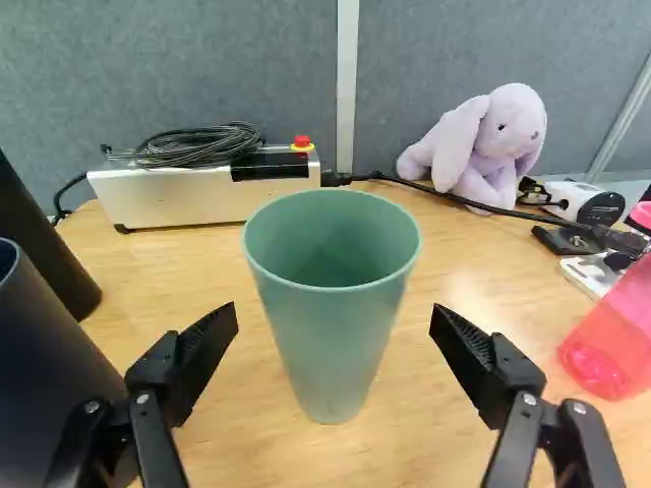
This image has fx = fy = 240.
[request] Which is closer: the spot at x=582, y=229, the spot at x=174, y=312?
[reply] The spot at x=174, y=312
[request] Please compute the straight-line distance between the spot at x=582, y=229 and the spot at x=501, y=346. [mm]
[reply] Roughly 400 mm
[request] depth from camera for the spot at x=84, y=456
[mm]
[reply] Roughly 80 mm
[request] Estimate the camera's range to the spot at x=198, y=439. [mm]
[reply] Roughly 185 mm
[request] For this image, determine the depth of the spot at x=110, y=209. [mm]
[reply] Roughly 372 mm
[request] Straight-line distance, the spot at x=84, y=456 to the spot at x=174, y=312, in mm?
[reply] Roughly 222 mm
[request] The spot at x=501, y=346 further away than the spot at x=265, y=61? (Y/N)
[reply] N
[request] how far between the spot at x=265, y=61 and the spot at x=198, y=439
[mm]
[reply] Roughly 589 mm
